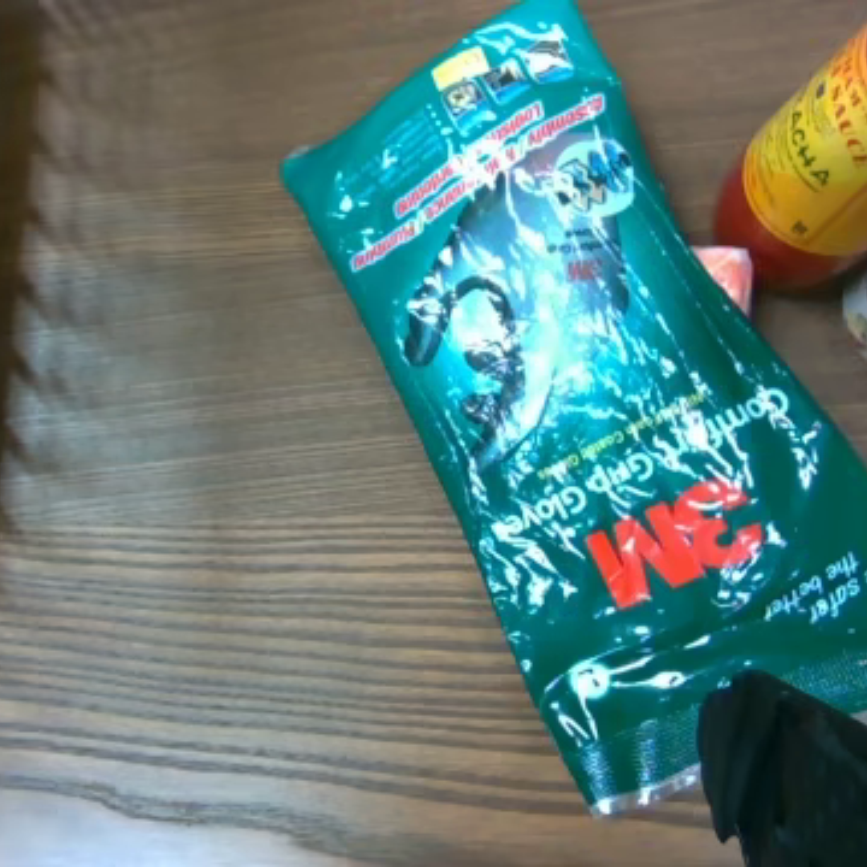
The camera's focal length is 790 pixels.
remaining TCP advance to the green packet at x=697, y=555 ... 155 millimetres.
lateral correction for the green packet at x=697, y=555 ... Right.
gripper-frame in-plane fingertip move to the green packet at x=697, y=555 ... 122 millimetres to the right; 84 millimetres down.
